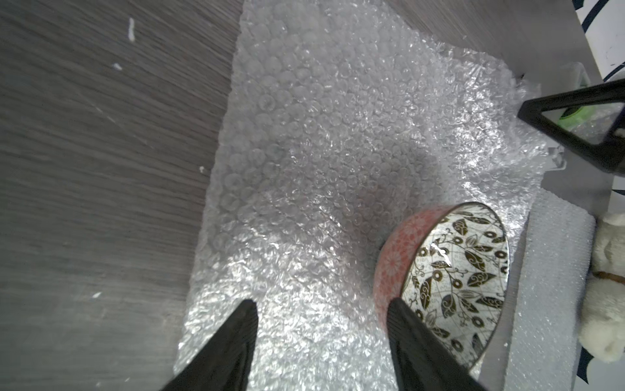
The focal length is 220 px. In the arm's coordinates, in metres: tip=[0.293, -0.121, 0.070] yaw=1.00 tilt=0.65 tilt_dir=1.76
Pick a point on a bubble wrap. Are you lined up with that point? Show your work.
Bubble wrap: at (372, 126)
Spot straight below the gripper: (277, 269)
Error right in the picture: about 0.072 m
Error up in the picture: about 0.091 m
Picture right, in the arm's axes = (cos(yaw), sin(yaw)) = (cos(1.00), sin(1.00)) = (0.540, 0.841)
Picture up, in the arm's axes = (-sin(yaw), cos(yaw)) = (-0.841, 0.540)
Move = error right * picture right + error up * picture up = 0.072 * (0.540, 0.841) + 0.091 * (-0.841, 0.540) = (-0.038, 0.110) m
Goal = tip + move = (0.293, -0.121) + (-0.038, 0.110) = (0.255, -0.011) m
Length of the move = sqrt((-0.038)^2 + 0.110^2) = 0.116 m
Lined up (within 0.02 m)? 0.116 >= 0.02, so no
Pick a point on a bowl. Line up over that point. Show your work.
Bowl: at (443, 259)
Spot straight below the gripper: (277, 269)
Error right in the picture: about 0.144 m
Error up in the picture: about -0.012 m (as if seen from straight overhead; perspective puts the point's pixel above the landing spot)
Picture right, in the arm's axes = (cos(yaw), sin(yaw)) = (cos(1.00), sin(1.00)) = (0.540, 0.841)
Picture up, in the arm's axes = (-sin(yaw), cos(yaw)) = (-0.841, 0.540)
Move = error right * picture right + error up * picture up = 0.144 * (0.540, 0.841) + (-0.012) * (-0.841, 0.540) = (0.088, 0.115) m
Goal = tip + move = (0.293, -0.121) + (0.088, 0.115) = (0.381, -0.006) m
Length of the move = sqrt(0.088^2 + 0.115^2) = 0.145 m
Lined up before the move (within 0.02 m)? 0.145 >= 0.02, so no
